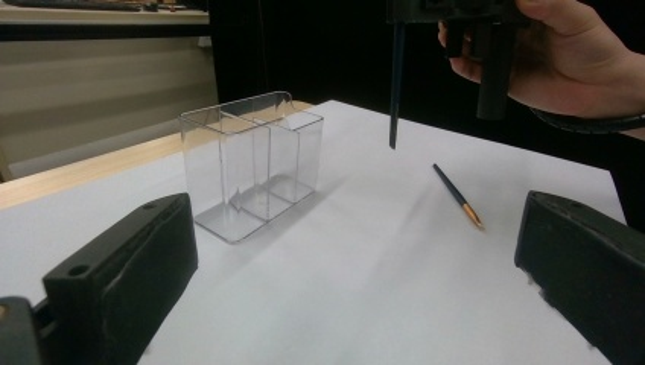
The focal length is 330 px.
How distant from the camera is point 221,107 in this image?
291 millimetres

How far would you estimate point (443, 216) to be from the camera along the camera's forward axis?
352mm

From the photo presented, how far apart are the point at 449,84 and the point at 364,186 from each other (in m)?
0.627

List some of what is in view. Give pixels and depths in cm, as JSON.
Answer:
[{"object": "box", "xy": [251, 163], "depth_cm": 26.3}]

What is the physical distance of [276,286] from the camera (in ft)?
0.810

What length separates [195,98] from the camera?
67.90 inches

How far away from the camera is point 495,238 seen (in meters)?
0.328

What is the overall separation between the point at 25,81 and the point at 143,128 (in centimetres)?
46.3

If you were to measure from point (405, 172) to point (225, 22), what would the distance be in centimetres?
102.3

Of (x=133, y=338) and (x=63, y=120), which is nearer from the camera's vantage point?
(x=133, y=338)

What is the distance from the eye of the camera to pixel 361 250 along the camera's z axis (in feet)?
0.959

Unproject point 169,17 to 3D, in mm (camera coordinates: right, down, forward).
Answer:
(-588, -634, 1256)

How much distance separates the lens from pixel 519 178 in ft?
1.480

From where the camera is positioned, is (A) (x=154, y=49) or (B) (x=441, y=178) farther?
(A) (x=154, y=49)

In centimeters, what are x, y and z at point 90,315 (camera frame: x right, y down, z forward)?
(-3.7, 2.1, 5.3)

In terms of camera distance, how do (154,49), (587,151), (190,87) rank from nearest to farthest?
(587,151) < (154,49) < (190,87)

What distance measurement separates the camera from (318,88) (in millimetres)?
1200

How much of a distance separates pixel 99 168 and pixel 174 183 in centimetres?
12.9
